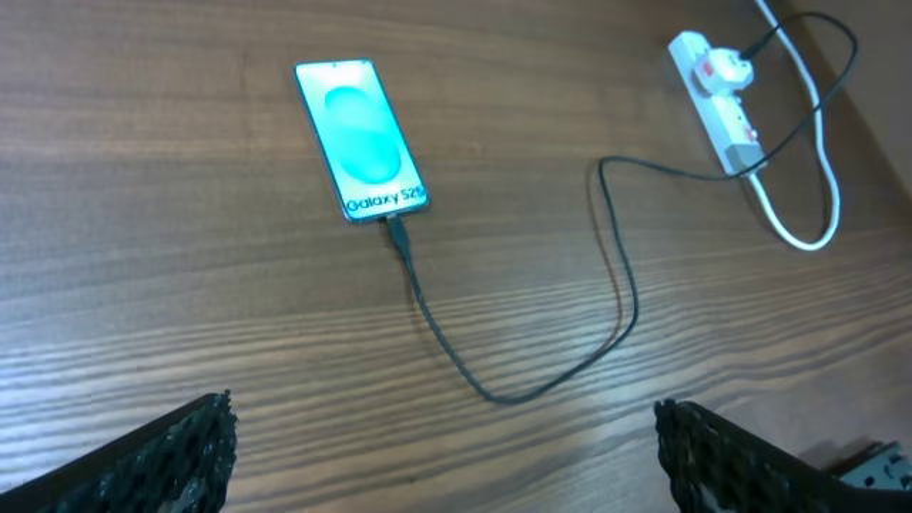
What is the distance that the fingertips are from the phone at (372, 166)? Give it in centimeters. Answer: ~29.6 centimeters
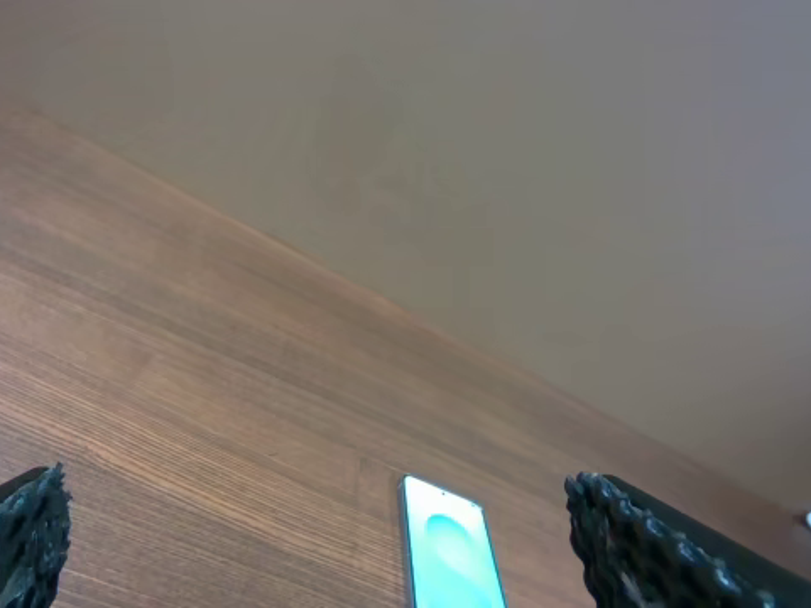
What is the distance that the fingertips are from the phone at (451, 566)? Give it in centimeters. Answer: ~29.4 centimeters
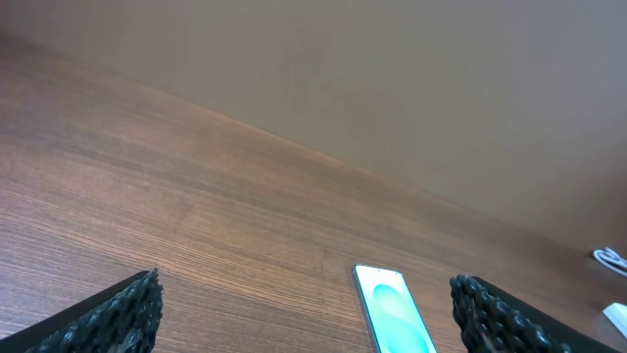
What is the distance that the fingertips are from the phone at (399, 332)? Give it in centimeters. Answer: ~27.3 centimeters
